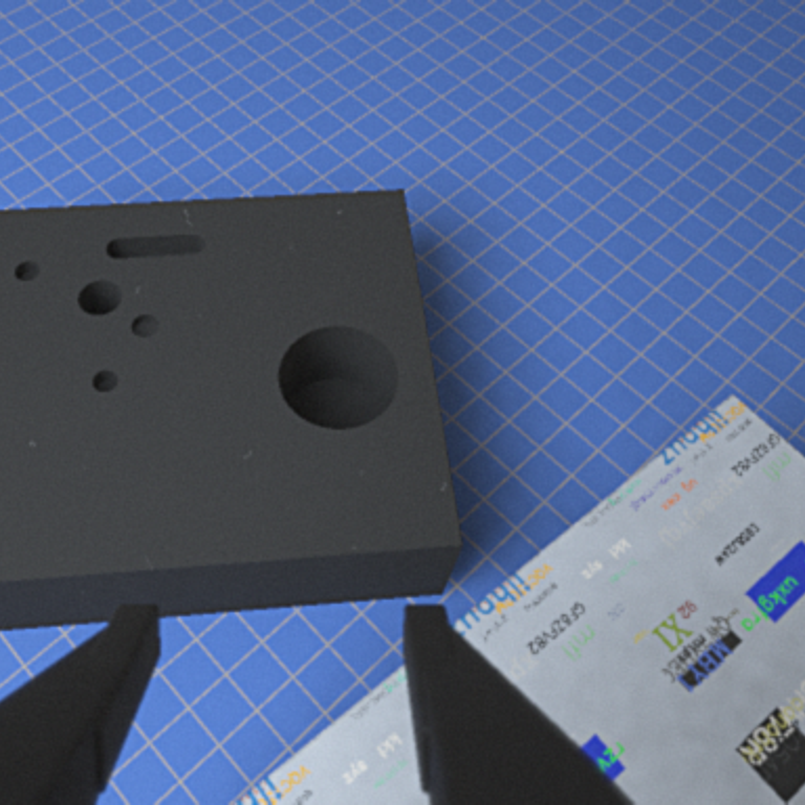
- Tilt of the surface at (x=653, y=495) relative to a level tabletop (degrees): 0°
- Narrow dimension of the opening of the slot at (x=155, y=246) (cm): 1 cm
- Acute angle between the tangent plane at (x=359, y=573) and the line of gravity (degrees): 0°
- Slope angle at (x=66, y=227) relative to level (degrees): 0°
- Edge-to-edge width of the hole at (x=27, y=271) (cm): 1 cm
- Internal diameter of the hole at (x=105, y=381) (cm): 1 cm
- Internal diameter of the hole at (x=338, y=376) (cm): 5 cm
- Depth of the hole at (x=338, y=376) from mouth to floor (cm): 4 cm
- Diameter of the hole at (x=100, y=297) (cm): 2 cm
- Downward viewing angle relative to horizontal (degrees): 60°
